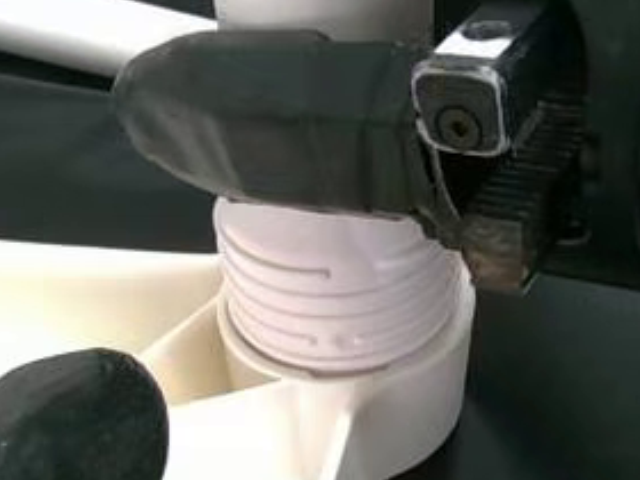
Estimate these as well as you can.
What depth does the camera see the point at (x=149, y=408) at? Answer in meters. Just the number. 0.096
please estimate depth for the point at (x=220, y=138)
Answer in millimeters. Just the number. 134
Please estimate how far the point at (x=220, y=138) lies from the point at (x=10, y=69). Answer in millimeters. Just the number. 197
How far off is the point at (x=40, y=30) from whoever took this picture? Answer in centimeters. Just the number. 28.9
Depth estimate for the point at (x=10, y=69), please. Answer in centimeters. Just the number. 30.7
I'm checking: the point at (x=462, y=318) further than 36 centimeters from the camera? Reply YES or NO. NO
